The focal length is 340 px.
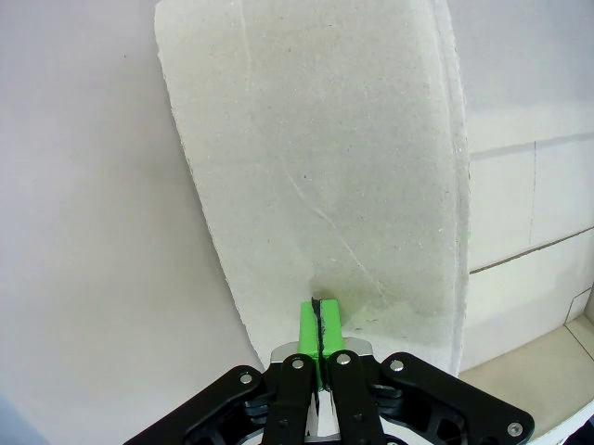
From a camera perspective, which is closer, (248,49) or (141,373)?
(248,49)

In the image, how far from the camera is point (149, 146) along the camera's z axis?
179mm

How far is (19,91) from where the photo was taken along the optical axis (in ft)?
0.50

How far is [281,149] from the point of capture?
0.13 metres

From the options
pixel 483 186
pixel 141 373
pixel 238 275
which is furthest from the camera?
pixel 141 373

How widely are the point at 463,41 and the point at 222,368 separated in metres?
0.29

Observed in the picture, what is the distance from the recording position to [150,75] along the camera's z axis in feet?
0.53

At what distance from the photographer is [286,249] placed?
15.5 cm

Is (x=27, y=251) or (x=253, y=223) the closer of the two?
(x=253, y=223)

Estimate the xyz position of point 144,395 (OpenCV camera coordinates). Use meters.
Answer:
(-0.140, 0.155, 0.262)

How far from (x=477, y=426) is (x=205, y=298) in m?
0.19

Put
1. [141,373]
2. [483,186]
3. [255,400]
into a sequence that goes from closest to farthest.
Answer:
[255,400] → [483,186] → [141,373]

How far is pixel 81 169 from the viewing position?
0.18 meters

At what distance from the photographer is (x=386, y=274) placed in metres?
0.15

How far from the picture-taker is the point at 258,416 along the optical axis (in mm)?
95

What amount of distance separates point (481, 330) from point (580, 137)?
19.0cm

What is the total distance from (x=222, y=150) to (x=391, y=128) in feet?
0.23

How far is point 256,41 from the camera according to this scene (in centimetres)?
11.5

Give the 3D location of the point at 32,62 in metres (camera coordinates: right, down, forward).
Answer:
(-0.165, -0.103, 0.146)

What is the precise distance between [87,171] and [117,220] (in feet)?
0.12

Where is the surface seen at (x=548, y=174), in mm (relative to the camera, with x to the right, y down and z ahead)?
(194, -40, 206)

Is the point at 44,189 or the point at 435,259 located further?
the point at 44,189

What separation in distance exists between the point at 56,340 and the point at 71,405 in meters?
0.11
